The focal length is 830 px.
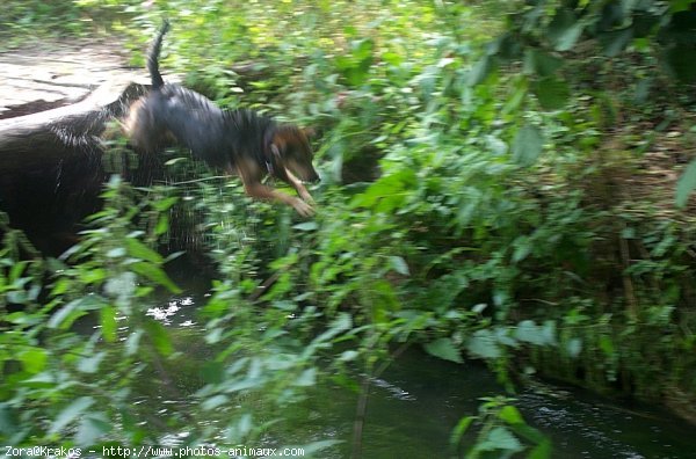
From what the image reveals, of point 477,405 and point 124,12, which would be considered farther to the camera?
point 124,12

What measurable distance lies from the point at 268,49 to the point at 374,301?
4.23 metres

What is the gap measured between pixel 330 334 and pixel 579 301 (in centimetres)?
228

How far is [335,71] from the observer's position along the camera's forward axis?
659 centimetres

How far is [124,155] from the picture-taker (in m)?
6.80

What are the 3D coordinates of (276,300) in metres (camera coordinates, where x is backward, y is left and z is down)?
(-4.10, 0.35, 0.35)

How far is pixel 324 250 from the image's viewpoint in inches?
194

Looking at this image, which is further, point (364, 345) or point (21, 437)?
point (364, 345)

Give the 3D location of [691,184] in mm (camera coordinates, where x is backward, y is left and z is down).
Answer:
(-2836, -1175, -153)

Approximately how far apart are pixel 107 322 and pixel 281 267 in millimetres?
1249

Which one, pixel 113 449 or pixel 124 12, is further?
pixel 124 12

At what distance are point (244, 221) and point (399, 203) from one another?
189cm

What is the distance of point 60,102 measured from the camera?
7.16 metres

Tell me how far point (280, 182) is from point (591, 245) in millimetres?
2355

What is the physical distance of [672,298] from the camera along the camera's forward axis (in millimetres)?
4738

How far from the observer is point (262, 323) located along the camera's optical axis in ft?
11.8

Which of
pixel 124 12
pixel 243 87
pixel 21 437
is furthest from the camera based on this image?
pixel 124 12

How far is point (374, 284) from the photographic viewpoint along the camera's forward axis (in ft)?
11.8

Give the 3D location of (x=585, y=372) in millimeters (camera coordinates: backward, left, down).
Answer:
(-5027, -1436, 867)

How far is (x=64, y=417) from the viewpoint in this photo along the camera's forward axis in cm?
270

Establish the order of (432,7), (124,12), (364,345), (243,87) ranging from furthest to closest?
(124,12) > (243,87) > (432,7) > (364,345)

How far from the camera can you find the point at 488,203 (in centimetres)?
500

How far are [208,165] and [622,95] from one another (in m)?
3.03
